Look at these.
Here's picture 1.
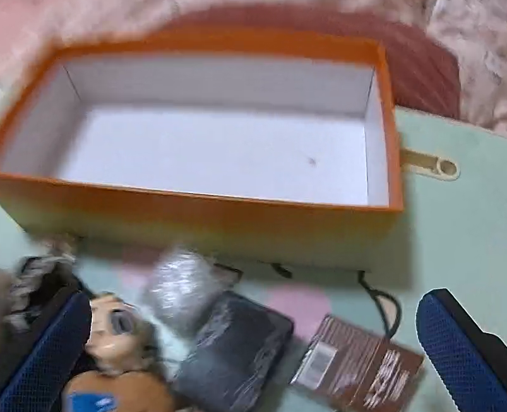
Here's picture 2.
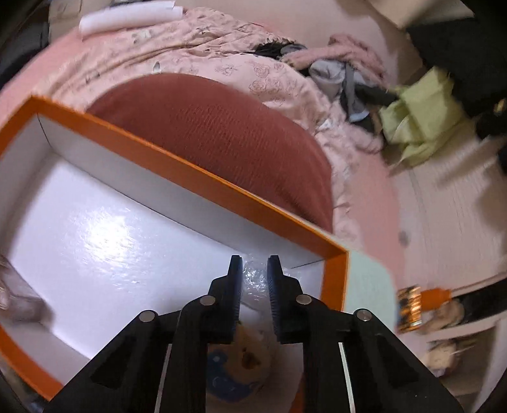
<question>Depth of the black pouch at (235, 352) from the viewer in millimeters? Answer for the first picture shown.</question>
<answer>approximately 169 millimeters</answer>
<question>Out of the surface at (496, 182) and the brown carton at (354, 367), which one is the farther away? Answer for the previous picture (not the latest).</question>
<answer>the surface at (496, 182)</answer>
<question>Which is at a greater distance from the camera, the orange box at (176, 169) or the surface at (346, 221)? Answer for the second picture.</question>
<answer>the surface at (346, 221)</answer>
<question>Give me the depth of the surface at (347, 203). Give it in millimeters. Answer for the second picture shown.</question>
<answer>approximately 458 millimeters</answer>
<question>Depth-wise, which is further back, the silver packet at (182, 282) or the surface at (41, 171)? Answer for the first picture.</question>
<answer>the surface at (41, 171)</answer>
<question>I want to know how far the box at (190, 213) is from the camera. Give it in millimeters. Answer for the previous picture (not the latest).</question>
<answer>approximately 183 millimeters</answer>
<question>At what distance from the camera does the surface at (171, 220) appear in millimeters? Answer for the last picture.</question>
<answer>approximately 134 millimeters</answer>
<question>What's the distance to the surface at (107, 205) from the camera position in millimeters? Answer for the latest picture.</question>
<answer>approximately 115 millimeters</answer>
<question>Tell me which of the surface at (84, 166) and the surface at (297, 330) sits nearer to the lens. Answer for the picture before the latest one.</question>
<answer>the surface at (297, 330)</answer>
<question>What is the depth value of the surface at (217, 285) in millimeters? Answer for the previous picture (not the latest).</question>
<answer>approximately 190 millimeters</answer>
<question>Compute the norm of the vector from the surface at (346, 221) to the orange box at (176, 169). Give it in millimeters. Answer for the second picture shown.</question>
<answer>approximately 454 millimeters</answer>
